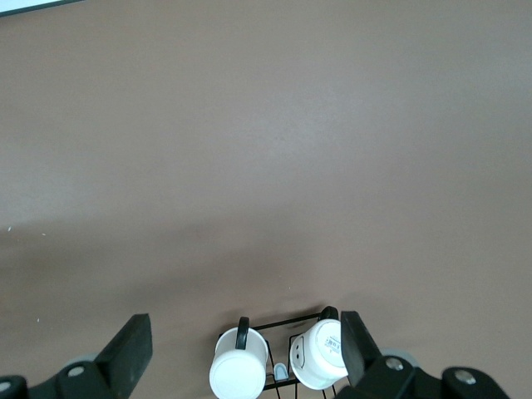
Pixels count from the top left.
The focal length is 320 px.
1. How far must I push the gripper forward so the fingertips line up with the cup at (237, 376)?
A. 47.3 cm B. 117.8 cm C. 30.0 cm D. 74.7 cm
C
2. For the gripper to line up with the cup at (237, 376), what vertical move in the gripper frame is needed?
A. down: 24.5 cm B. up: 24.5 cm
A
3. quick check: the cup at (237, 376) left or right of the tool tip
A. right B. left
B
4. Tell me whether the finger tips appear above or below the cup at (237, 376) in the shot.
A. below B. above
B
